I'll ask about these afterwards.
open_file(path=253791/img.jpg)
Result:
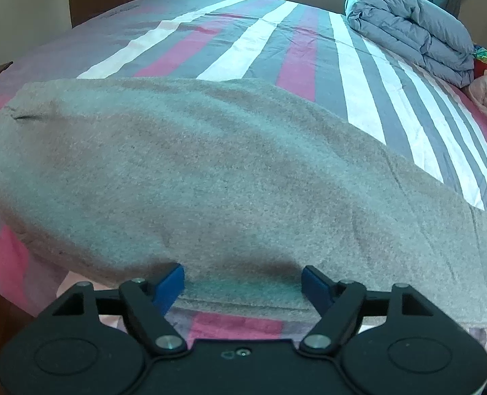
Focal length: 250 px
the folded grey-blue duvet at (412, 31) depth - 597 millimeters.
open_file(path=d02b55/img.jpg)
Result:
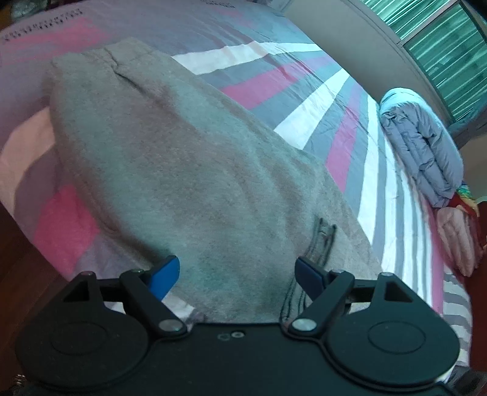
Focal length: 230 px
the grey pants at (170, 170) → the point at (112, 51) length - 166 millimeters.
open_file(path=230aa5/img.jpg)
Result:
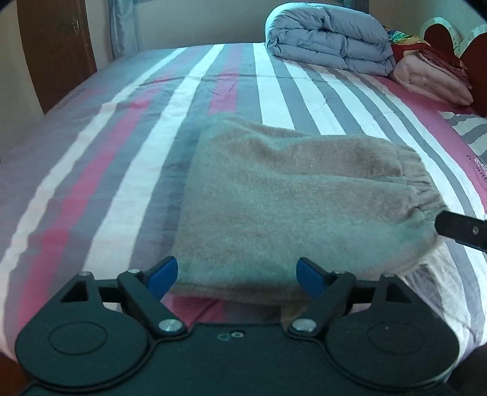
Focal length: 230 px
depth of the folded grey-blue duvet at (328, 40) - 669 millimeters.
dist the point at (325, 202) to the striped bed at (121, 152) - 338 millimeters.
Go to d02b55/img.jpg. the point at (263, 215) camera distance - 225 millimeters.
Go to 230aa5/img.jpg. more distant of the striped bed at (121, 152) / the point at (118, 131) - The point at (118, 131).
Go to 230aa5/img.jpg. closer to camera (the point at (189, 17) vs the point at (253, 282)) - The point at (253, 282).
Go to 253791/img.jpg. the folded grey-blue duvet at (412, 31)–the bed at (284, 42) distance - 616 millimeters.
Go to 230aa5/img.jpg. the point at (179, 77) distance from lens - 602 millimeters.
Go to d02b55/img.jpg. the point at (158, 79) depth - 201 millimeters.
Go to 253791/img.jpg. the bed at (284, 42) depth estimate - 448 millimeters.
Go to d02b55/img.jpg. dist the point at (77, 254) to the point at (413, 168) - 1126 millimeters.
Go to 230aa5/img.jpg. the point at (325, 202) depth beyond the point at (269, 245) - 30 millimeters.
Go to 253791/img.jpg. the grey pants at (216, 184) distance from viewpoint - 186 millimeters.
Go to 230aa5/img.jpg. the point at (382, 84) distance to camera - 649 millimeters.
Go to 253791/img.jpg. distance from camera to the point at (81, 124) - 195 millimeters.
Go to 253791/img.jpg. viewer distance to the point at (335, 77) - 376 millimeters.
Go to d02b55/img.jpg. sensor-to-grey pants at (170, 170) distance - 192 millimeters.
